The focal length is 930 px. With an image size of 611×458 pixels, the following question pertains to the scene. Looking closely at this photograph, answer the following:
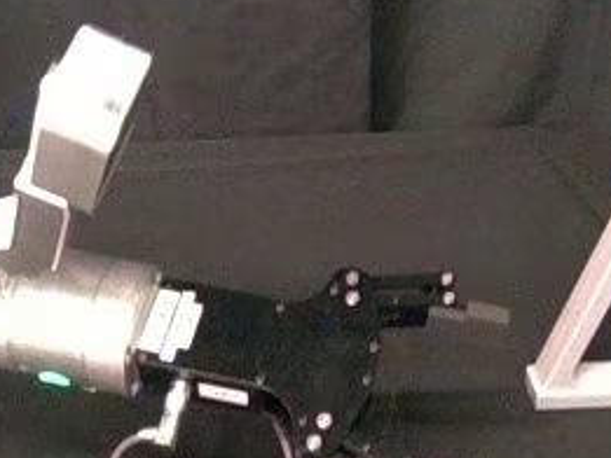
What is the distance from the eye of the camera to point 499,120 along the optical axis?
2.686 feet

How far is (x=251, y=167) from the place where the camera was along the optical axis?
758 millimetres

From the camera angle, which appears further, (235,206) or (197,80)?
(197,80)

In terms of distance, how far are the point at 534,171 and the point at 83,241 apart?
35.7 cm

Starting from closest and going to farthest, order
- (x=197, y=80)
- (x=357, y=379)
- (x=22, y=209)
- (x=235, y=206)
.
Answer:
(x=22, y=209) → (x=357, y=379) → (x=235, y=206) → (x=197, y=80)

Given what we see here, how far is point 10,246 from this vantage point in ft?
1.10

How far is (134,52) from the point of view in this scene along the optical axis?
281 millimetres

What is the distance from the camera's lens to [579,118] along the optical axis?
2.683 ft

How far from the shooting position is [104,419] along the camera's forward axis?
499mm

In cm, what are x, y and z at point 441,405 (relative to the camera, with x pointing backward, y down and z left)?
(-51.4, 10.0, -7.6)

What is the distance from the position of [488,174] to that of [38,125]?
1.720 feet

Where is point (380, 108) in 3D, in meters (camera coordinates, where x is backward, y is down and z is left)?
(-0.807, -0.102, -0.064)

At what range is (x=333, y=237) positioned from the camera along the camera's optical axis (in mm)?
666

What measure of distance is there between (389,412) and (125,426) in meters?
0.15

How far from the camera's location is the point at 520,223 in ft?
2.23

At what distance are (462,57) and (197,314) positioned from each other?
47.2cm

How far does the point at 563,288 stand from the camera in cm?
61.1

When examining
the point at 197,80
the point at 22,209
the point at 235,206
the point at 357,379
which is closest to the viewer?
the point at 22,209

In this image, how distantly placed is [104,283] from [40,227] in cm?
6.0

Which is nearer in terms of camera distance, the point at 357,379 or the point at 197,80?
the point at 357,379

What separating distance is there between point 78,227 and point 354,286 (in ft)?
1.12

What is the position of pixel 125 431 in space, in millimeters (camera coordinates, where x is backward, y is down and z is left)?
(-490, 110, 98)
